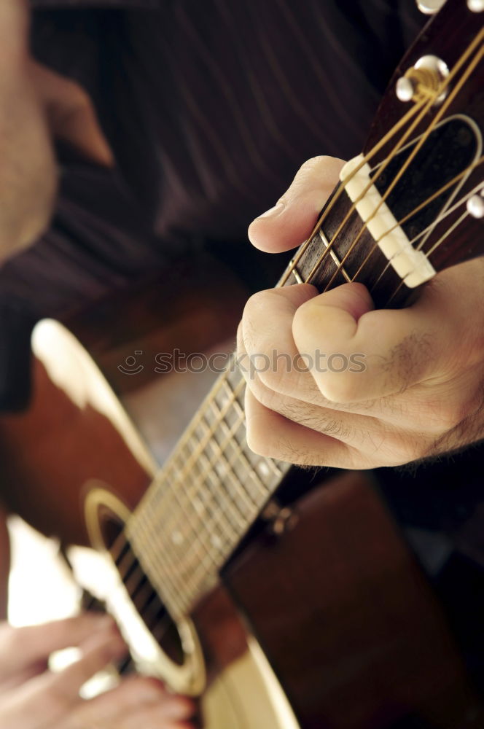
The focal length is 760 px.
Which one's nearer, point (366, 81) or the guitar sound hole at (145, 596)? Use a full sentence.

Of the guitar sound hole at (145, 596) and point (366, 81), the one nearer the lens is point (366, 81).

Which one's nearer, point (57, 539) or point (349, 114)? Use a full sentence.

Of point (349, 114) and point (57, 539), the one nearer the lens is point (349, 114).

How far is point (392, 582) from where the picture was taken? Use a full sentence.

Relative to the camera, point (392, 582) sits at a depth of 43.5 cm.

